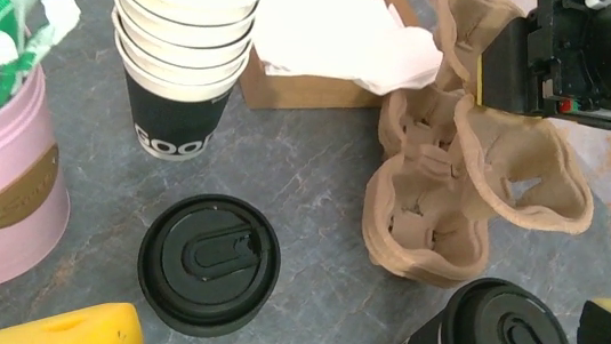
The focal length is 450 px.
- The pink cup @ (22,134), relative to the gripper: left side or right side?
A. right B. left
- B
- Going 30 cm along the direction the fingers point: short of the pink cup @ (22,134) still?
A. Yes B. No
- B
